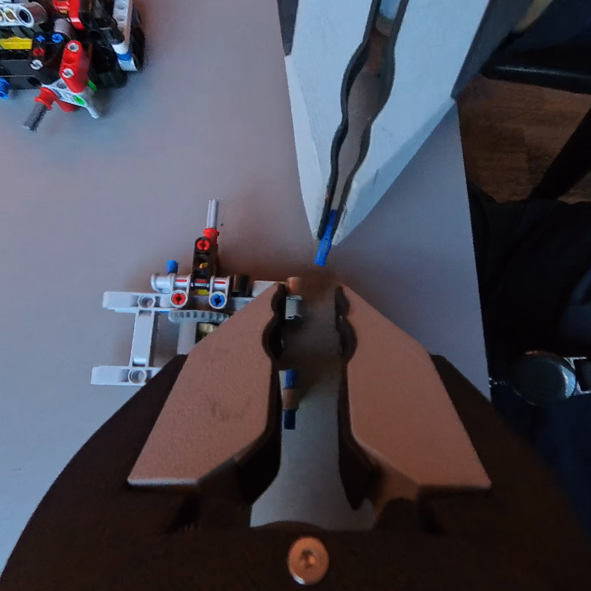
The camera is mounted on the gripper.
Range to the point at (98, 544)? about 5.4 cm
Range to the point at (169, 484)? about 6.2 cm
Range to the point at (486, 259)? about 28.8 cm
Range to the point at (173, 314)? about 14.5 cm
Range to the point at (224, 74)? about 21.5 cm
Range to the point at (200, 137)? about 20.2 cm
